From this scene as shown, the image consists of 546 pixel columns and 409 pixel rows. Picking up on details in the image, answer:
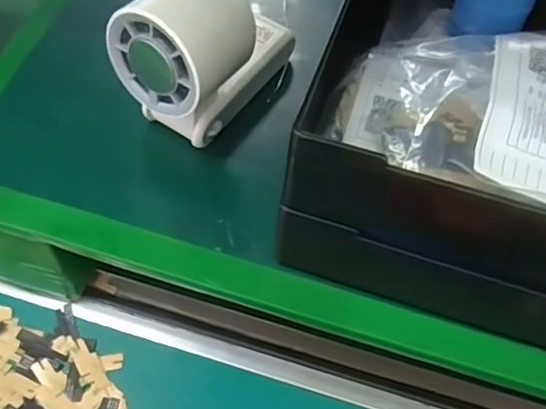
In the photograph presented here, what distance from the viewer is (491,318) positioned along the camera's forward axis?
0.42 m

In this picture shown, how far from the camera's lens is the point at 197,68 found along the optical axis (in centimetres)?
30.0

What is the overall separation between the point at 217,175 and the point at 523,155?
181mm

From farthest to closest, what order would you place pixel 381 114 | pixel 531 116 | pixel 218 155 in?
pixel 218 155
pixel 381 114
pixel 531 116

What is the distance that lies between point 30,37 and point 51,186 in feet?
0.40

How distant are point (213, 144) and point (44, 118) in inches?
4.41

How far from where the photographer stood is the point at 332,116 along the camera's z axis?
0.30 m

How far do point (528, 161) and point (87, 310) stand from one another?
11.81 inches

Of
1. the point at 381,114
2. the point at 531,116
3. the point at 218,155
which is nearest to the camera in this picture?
the point at 531,116

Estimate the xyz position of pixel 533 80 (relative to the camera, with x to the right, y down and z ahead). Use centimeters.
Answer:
(11.9, -5.6, 28.5)

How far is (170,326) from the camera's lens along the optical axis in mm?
415

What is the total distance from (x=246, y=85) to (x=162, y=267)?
0.12m

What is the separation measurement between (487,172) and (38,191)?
0.826 feet

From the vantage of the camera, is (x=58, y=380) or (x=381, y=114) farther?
(x=58, y=380)

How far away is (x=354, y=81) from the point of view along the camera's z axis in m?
0.31

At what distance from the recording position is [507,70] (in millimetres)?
283

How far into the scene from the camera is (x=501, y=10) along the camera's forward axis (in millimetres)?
315

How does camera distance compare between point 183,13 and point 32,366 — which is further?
point 32,366

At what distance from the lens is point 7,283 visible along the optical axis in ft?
1.34

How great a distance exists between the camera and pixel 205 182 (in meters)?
0.37

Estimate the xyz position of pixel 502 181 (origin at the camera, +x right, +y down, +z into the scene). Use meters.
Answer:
(0.096, -0.009, 0.256)

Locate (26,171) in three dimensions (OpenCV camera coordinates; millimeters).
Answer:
(-152, -20, 356)

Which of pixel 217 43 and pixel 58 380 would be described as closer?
pixel 217 43
